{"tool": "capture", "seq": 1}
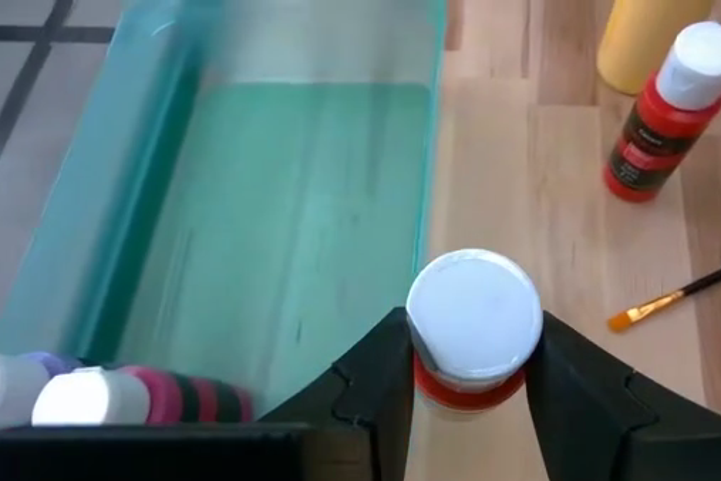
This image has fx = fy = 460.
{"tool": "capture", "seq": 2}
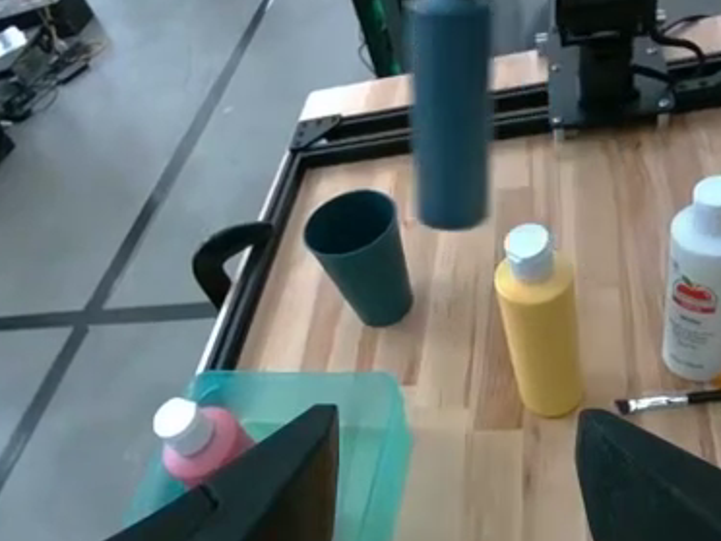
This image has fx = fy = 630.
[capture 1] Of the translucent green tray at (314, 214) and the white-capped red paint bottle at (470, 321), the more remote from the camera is the translucent green tray.
